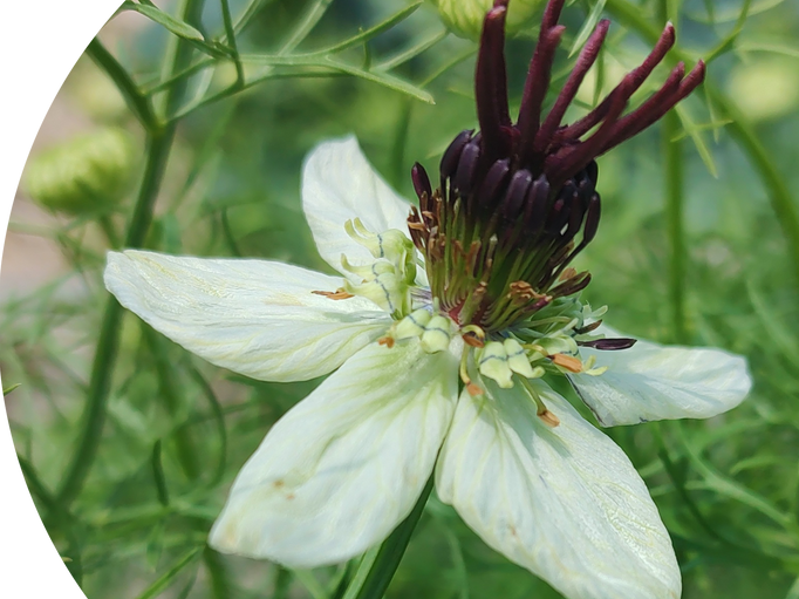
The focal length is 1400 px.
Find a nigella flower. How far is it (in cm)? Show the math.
Location: (452, 347)
Edges: (354, 141), (565, 596)
Size in pixels = sqrt((565 - 354)^2 + (596 - 141)^2) = 502 px
True size ≈ 3.9 cm
Distance from the camera = focal length * true size / size in pixels = 1400 * 3.9 / 502 = 10.9 cm
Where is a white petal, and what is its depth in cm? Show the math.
Location: (246, 312)
Edges: (106, 279), (375, 338)
Size in pixels = sqrt((375 - 106)^2 + (338 - 279)^2) = 275 px
True size ≈ 2.2 cm
Distance from the camera = focal length * true size / size in pixels = 1400 * 2.2 / 275 = 11.2 cm
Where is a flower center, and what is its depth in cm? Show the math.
Location: (527, 178)
Edges: (457, 322), (605, 20)
Size in pixels = sqrt((605 - 457)^2 + (322 - 20)^2) = 336 px
True size ≈ 2.7 cm
Distance from the camera = focal length * true size / size in pixels = 1400 * 2.7 / 336 = 11.3 cm
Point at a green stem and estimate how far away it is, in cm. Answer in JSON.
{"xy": [138, 215], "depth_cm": 12.9}
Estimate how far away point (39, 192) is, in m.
0.15
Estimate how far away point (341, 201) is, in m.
0.13
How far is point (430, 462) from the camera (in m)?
0.10
